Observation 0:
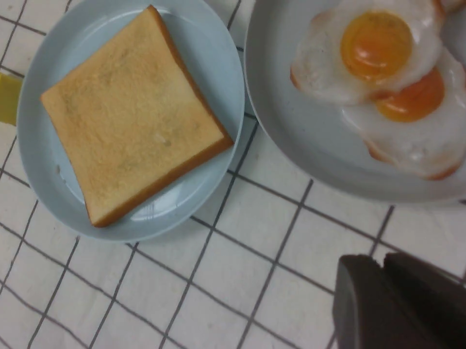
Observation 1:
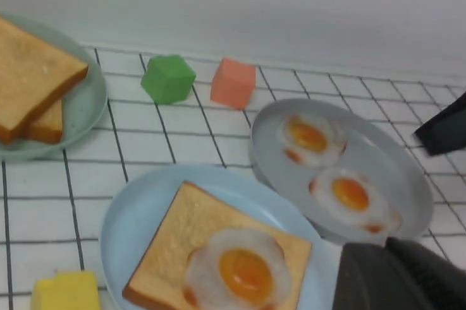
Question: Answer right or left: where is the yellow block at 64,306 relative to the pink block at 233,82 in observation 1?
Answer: left

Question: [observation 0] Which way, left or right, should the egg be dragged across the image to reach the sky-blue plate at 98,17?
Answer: left

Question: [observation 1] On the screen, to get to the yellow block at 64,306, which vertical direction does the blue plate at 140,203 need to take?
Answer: down

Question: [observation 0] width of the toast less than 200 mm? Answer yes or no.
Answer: Yes.

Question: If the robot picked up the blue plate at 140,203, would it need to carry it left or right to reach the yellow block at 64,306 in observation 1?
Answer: left

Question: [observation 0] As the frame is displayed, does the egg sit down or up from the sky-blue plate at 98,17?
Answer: down

